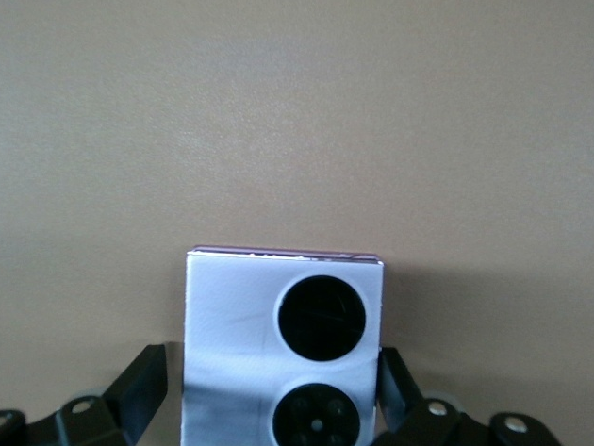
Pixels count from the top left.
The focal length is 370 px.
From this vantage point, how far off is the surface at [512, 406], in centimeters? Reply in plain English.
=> Estimated at 14.8 cm.
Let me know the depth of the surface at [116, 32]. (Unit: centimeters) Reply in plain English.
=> The depth is 15.4 cm.
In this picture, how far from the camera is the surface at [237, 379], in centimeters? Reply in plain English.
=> Roughly 13.1 cm from the viewpoint.
